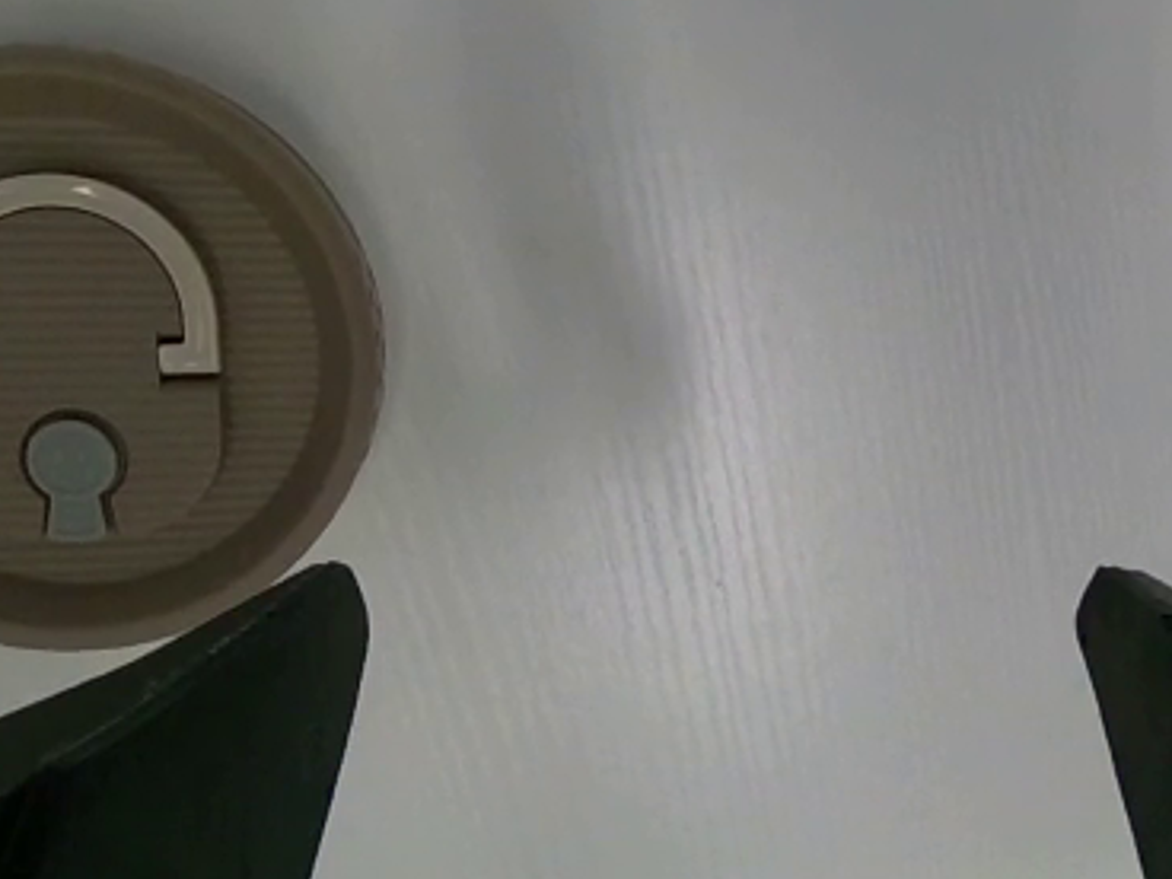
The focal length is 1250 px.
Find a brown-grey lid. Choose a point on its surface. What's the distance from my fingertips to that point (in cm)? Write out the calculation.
Where the fingertips would meet: pixel (730, 606), depth ~ 14.9 cm
Brown-grey lid: pixel (52, 313), depth ~ 23.0 cm
Forward = object depth - fingertip depth = 23.0 - 14.9 = 8.1 cm
Right of the fingertips ~ -12.8 cm
Down from the fingertips ~ -4.4 cm
Distance = sqrt(forward**2 + right**2 + down**2) = sqrt(8.1**2 + (-12.8)**2 + (-4.4)**2) = 15.8 cm
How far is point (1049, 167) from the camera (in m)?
0.290
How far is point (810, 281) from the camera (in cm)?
28.2
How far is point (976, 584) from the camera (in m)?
0.307
